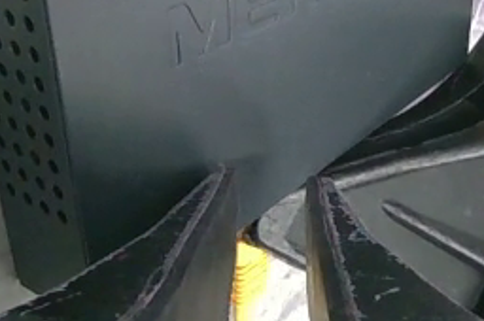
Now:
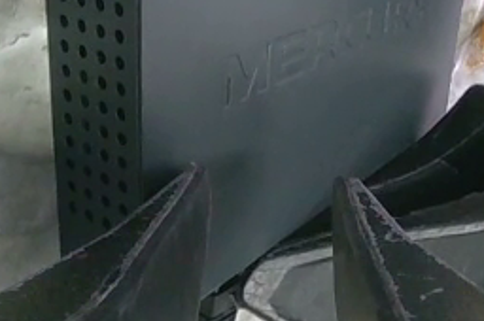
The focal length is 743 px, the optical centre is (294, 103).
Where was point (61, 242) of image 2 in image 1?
[6, 222]
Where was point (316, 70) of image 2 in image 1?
[293, 7]
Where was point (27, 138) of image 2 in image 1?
out of view
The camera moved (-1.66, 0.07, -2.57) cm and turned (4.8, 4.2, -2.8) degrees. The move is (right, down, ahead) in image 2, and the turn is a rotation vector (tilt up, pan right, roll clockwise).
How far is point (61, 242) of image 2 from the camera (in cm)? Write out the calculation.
In image 1: (6, 222)
Lens distortion: small
With the camera's turn undone = (6, 222) rotated by (-4.8, -4.2, 2.8) degrees = (-71, 275)
Shift in x = -71 - 61 = -132 px
Pixels from centre = -71 - 294 = -365 px
Depth = (focal length * move right - pixels from centre * move ahead) / shift = (743 * (-1.66) - (-365) * (-2.57)) / (-132) = (-1233.38 - 938.05) / (-132) = -2171.43 / (-132) = 16.5 cm
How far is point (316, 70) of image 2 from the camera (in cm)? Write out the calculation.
In image 1: (293, 7)
Lens distortion: small
With the camera's turn undone = (293, 7) rotated by (-4.8, -4.2, 2.8) degrees = (242, 68)
Shift in x = 242 - 316 = -74 px
Pixels from centre = 242 - 294 = -52 px
Depth = (focal length * move right - pixels from centre * move ahead) / shift = (743 * (-1.66) - (-52) * (-2.57)) / (-74) = (-1233.38 - 133.64) / (-74) = -1367.02 / (-74) = 18.5 cm
